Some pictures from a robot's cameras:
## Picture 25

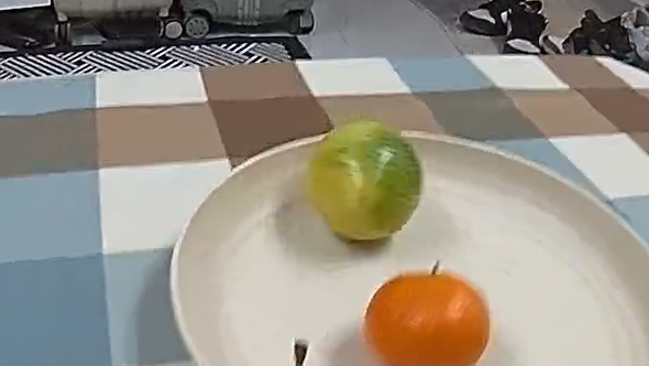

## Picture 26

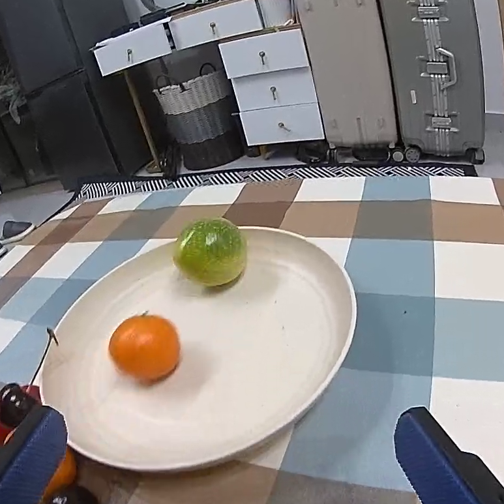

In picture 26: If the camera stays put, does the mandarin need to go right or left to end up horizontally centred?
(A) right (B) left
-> (A) right
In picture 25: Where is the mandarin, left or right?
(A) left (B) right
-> (B) right
